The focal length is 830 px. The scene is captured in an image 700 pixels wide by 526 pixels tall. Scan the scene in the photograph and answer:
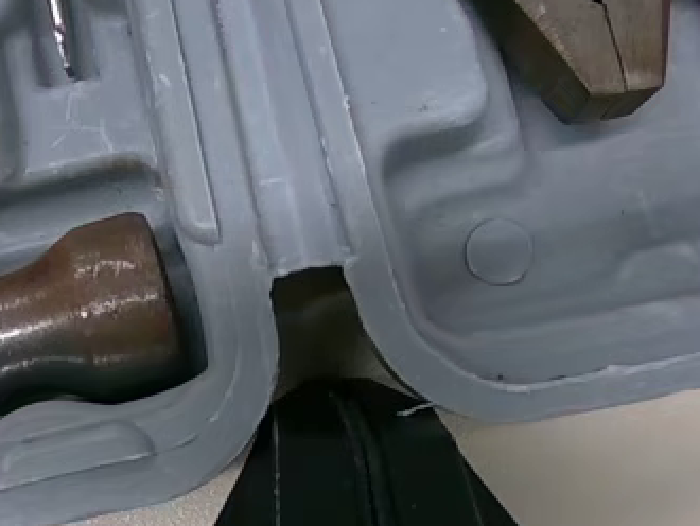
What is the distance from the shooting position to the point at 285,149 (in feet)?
0.288

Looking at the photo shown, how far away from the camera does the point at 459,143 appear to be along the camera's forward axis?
0.096 m

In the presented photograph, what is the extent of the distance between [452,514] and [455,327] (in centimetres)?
3.2

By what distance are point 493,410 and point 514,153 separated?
33 mm

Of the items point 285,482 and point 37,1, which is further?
point 37,1

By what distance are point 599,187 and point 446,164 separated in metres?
0.021

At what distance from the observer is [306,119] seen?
89 millimetres

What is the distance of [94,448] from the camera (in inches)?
3.18

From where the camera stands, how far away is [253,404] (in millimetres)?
80

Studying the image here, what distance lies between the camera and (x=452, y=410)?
0.081m

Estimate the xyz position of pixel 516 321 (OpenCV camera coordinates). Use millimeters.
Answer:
(19, 7, 100)

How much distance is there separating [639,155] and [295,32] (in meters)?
0.046

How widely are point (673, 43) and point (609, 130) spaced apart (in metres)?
0.014

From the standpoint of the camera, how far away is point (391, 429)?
78mm

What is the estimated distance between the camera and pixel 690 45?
111 millimetres

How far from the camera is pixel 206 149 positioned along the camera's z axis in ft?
0.285

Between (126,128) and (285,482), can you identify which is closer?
(285,482)

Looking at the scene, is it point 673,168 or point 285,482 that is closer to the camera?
point 285,482

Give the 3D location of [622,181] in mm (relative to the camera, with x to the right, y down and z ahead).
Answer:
(33, -10, 107)

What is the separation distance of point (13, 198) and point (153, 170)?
1.7cm

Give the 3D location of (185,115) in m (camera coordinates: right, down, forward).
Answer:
(-0.017, -0.016, 0.088)
